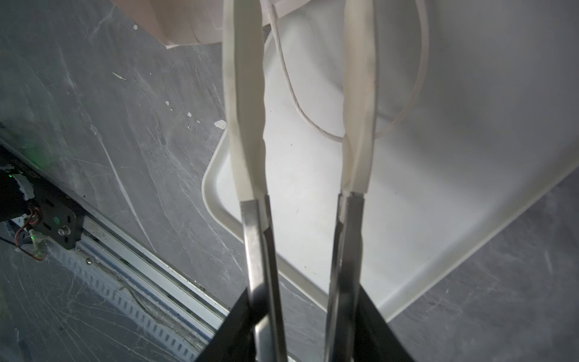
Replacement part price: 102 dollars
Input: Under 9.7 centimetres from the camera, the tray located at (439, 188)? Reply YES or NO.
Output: NO.
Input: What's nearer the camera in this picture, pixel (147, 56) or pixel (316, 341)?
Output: Pixel (147, 56).
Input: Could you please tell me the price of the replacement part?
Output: The replacement part costs 102 dollars.
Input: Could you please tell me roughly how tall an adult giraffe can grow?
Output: About 5 to 6 metres
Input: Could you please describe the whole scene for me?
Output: Two long, pale-tipped gripper fingers with metallic lower sections reach over a white tray with a raised rim, and a thin white cord or loop lies across the tray. The tray rests on a scuffed dark grey surface. A metal rail with some wiring and a dark mechanical part runs along the lower left, and part of a pinkish-beige object shows at the top.
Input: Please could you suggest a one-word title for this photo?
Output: Gripper
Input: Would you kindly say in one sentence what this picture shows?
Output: A two-fingered gripper is held above a white tray on a scratched grey surface, with a metal rail at the lower left.
